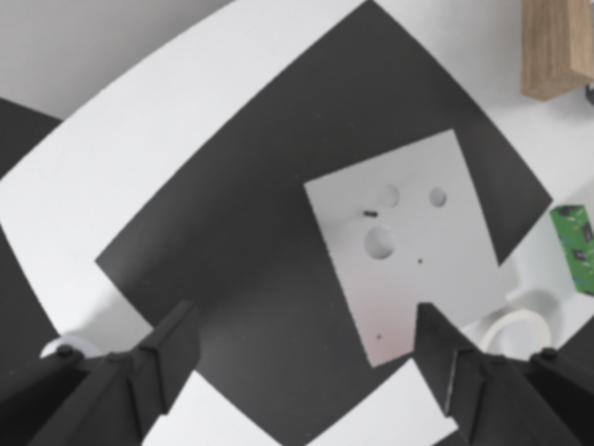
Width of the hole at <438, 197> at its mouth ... 0.018 m
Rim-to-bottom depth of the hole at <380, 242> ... 0.013 m
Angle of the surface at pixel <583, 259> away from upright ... 1 deg
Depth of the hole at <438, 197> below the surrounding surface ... 0.010 m
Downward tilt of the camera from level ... 87 deg
